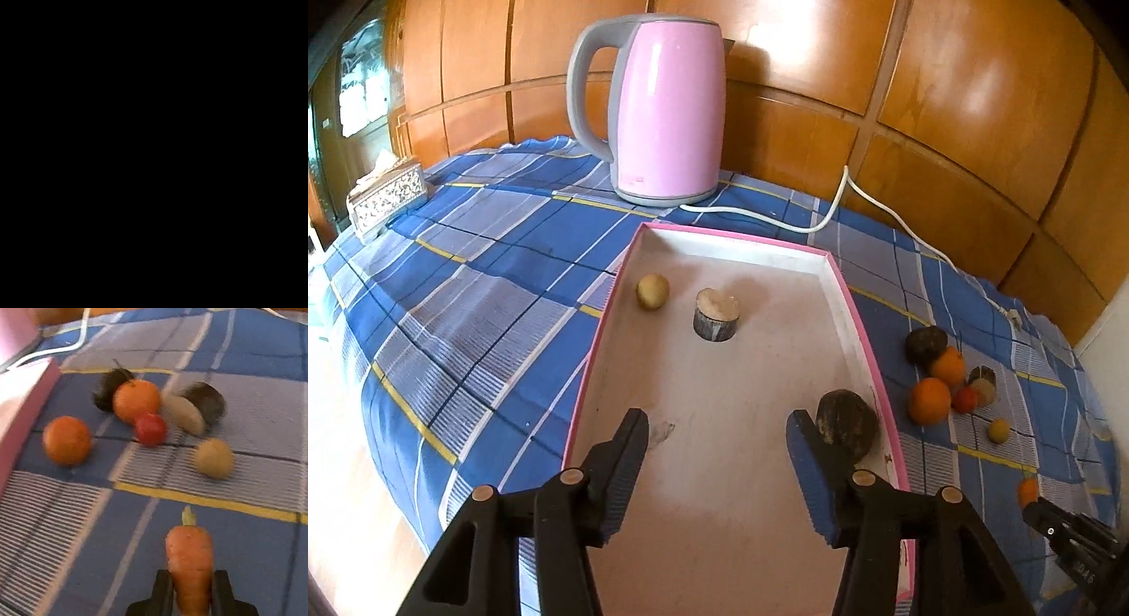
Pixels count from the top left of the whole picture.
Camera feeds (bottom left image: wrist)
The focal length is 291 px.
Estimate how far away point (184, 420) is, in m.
0.21
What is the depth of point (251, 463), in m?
0.20
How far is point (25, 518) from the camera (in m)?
0.19
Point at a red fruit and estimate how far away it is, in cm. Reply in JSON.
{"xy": [151, 429], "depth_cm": 20.8}
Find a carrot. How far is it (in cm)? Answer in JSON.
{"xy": [190, 573], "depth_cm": 11.1}
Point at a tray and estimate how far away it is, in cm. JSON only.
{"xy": [8, 436], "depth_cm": 21.8}
